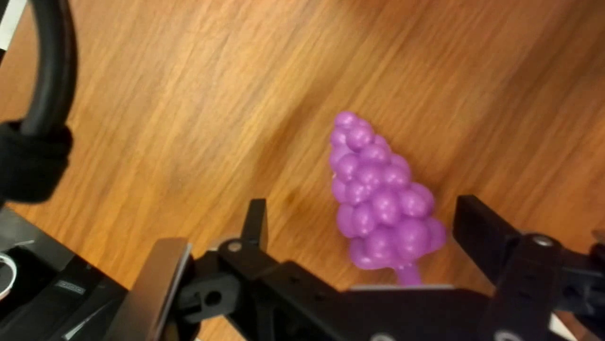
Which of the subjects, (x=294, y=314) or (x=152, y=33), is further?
(x=152, y=33)

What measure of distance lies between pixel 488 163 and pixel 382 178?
0.184ft

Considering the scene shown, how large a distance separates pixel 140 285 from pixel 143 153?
111 mm

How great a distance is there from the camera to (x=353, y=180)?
0.503ft

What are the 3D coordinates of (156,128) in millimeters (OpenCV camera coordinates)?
(-79, -24, 186)

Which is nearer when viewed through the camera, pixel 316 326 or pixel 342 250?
pixel 316 326

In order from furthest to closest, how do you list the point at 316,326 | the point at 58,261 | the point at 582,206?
the point at 58,261
the point at 582,206
the point at 316,326

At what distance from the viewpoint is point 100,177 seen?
0.194 metres

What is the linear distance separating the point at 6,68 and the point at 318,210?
0.628ft

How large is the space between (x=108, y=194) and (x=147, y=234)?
3.1 centimetres

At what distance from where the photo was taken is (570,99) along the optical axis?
155 millimetres

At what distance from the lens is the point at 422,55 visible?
0.162 m

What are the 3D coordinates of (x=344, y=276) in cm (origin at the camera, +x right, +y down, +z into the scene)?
(2.1, 5.5, 18.2)

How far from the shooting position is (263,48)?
17.2cm

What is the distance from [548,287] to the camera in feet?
0.287

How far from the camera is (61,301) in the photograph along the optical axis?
69.6 cm

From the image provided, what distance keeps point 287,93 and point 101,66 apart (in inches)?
4.03

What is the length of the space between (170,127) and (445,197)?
0.145 metres

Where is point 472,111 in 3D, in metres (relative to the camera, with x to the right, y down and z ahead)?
(0.078, -0.028, 0.162)

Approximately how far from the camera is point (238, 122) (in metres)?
0.179

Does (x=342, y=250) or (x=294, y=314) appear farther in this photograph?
(x=342, y=250)

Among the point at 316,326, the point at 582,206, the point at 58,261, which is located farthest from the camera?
the point at 58,261

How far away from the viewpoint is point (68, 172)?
0.197 m
